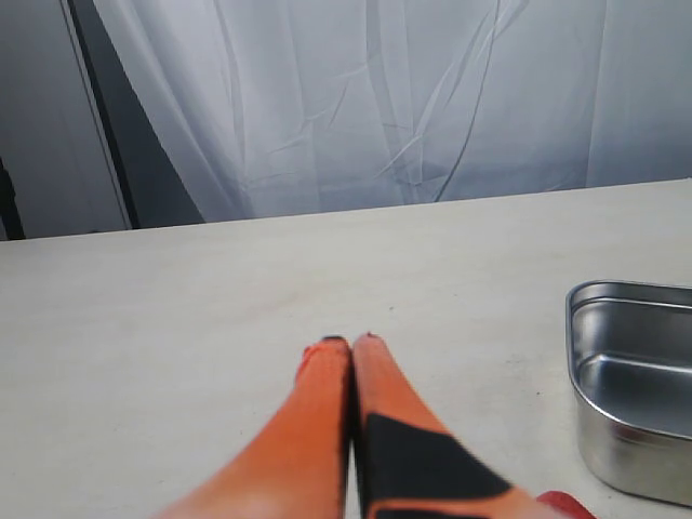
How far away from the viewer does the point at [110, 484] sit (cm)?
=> 34.5 centimetres
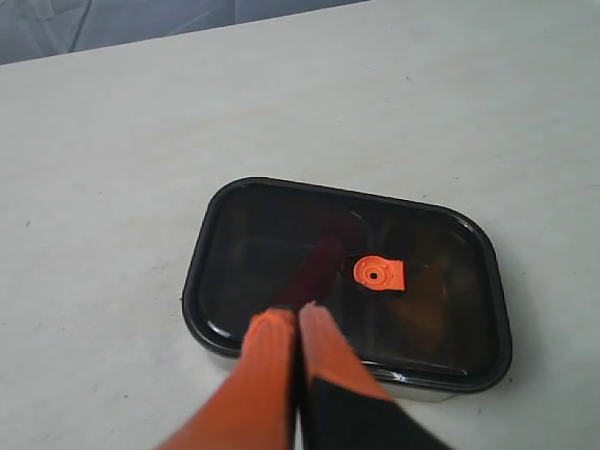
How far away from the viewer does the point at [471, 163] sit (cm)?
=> 57.3 centimetres
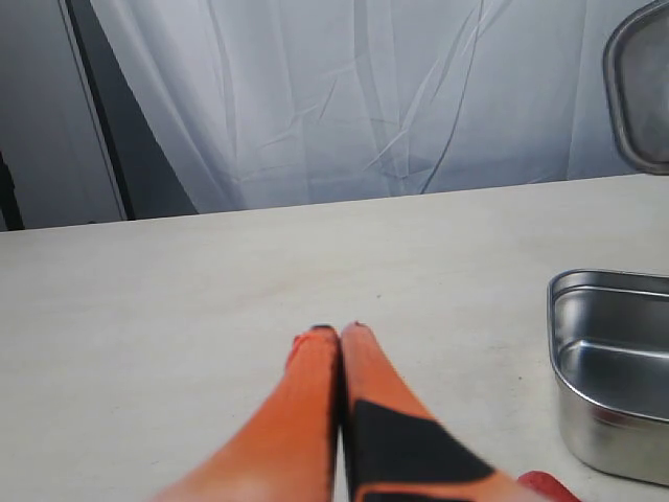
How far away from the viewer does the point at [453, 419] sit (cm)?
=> 35.8 centimetres
